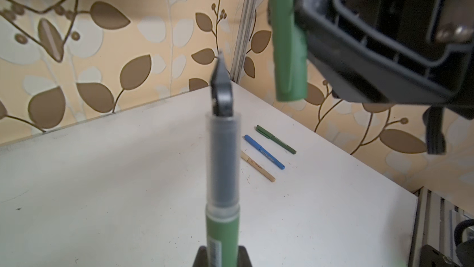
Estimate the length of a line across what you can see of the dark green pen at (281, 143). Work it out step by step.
True size ≈ 13.3 cm
Endpoints: (256, 127), (295, 153)
Size in the image = sqrt((295 - 256)^2 + (153 - 127)^2) = 47 px
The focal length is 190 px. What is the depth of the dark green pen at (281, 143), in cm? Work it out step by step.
Distance from the camera = focal length * true size / size in the image = 190 * 13.3 / 47 = 53.8 cm
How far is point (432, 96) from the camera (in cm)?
8.0
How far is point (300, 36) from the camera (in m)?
0.072
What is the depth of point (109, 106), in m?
0.543
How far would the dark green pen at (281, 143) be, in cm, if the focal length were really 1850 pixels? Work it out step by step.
Distance from the camera = focal length * true size / size in the image = 1850 * 13.3 / 47 = 523.5 cm
